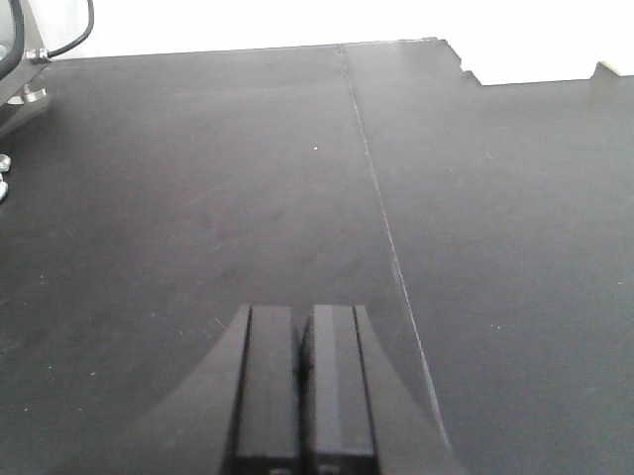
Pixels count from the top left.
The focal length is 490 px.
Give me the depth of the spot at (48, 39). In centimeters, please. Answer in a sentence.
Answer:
In camera coordinates, the spot at (48, 39) has a depth of 72.1 centimeters.
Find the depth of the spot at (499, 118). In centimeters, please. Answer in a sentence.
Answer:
From where the picture was taken, the spot at (499, 118) is about 52.2 centimeters away.
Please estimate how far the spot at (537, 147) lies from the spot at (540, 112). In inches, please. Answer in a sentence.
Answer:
The segment joining the spot at (537, 147) and the spot at (540, 112) has a length of 3.3 inches.
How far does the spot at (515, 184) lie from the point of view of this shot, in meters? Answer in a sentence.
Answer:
The z-distance from the camera to the spot at (515, 184) is 0.417 meters.
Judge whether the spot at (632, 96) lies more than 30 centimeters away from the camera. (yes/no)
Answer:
yes
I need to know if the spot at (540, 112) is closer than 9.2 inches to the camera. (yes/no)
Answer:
no
